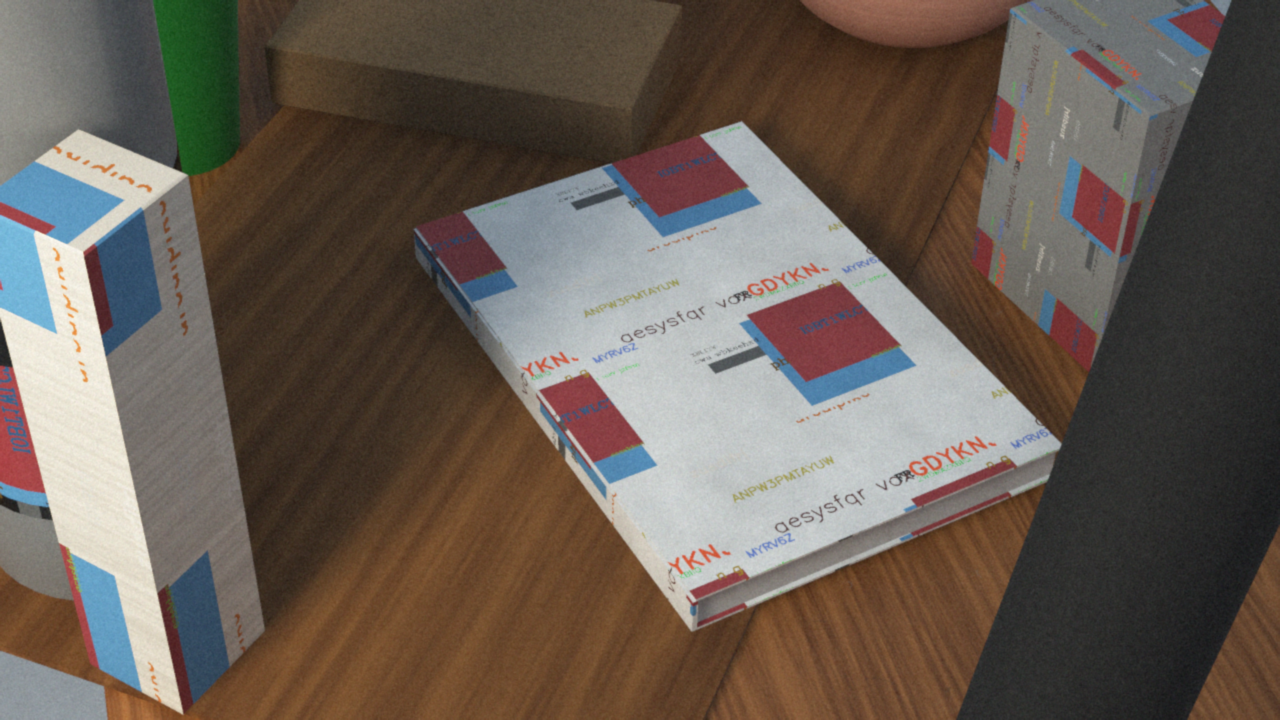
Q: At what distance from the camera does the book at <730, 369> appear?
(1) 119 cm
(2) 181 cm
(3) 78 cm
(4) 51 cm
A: 3
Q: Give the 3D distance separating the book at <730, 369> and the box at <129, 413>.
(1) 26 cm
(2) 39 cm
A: 1
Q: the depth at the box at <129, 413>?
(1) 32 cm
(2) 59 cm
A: 2
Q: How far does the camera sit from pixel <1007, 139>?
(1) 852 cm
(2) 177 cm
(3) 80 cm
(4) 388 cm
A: 3
